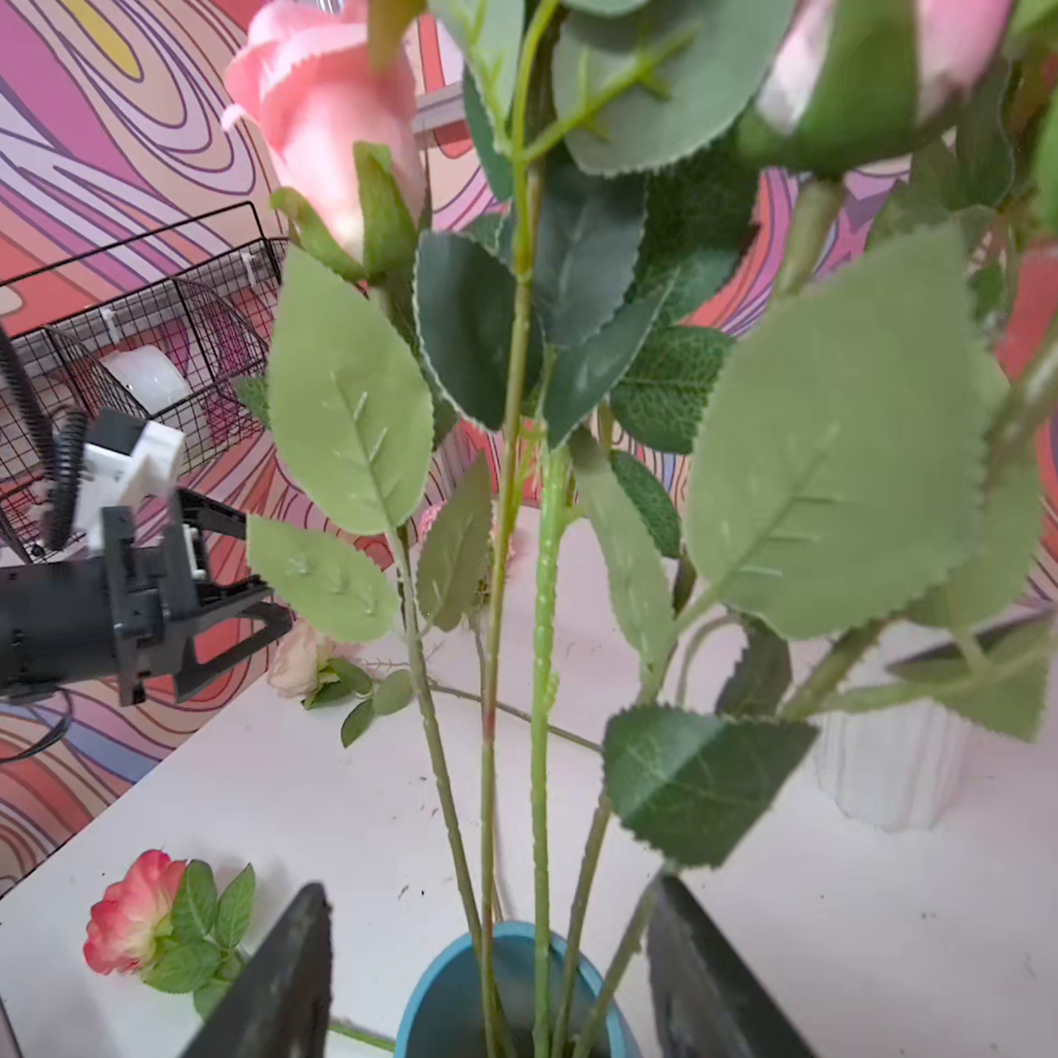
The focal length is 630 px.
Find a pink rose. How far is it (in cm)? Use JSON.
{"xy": [127, 917], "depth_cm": 44.9}
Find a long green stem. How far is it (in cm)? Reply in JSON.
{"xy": [586, 1037], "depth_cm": 18.4}
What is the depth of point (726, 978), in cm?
7.3
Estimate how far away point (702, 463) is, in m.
0.113
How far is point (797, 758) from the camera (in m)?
0.109
